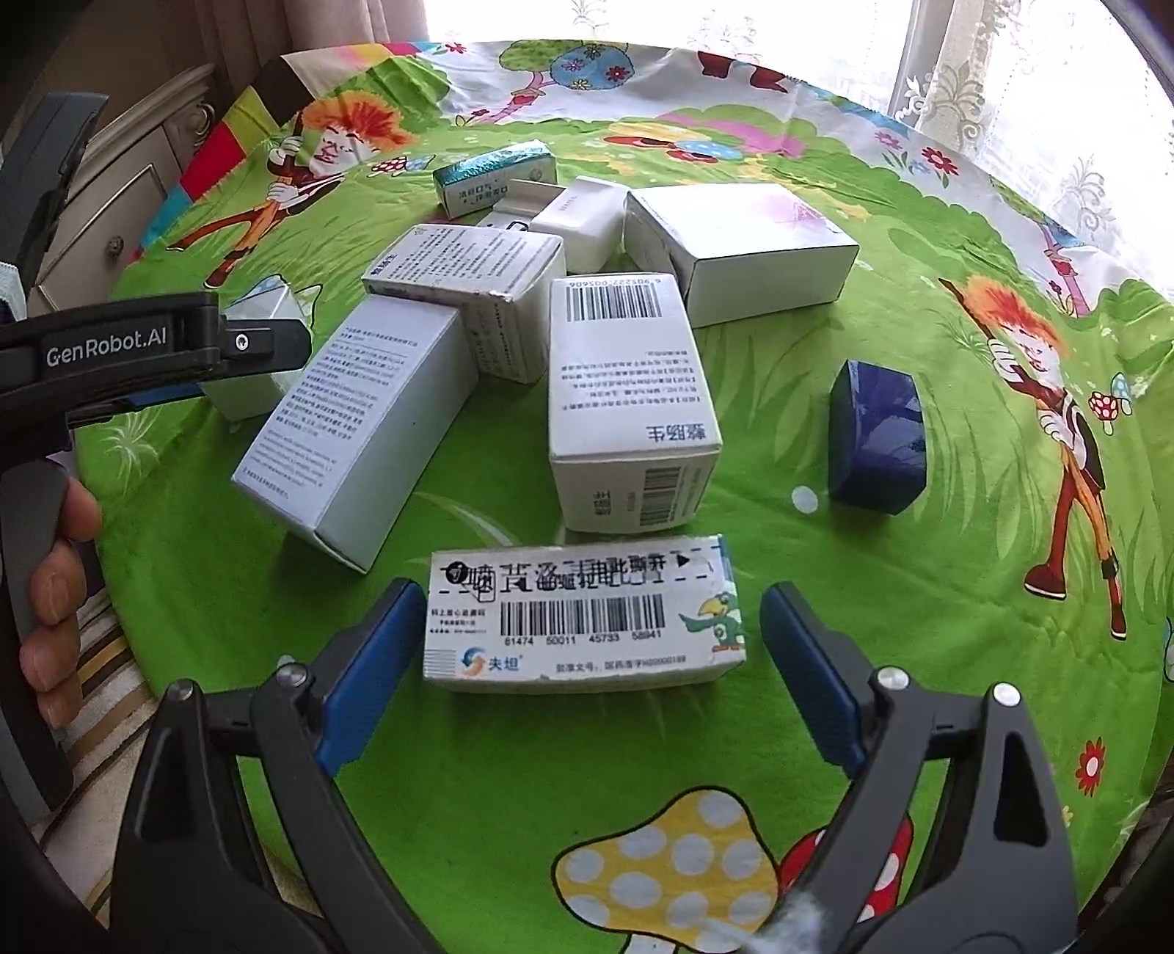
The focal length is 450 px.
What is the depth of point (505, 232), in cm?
14.9
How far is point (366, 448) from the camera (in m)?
0.111
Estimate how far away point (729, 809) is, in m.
0.090
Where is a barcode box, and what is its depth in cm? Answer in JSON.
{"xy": [633, 422], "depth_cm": 10.3}
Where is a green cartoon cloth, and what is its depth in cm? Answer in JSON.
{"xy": [511, 816], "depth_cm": 9.0}
